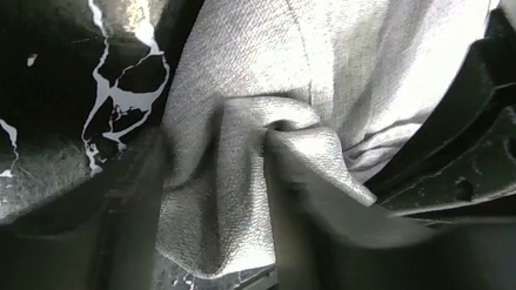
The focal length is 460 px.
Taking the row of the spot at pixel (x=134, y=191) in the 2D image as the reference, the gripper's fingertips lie above it.
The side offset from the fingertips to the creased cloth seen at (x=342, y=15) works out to 4.3 centimetres right.
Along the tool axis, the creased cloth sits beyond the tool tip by 3.7 centimetres.
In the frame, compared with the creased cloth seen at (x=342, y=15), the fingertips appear lower.
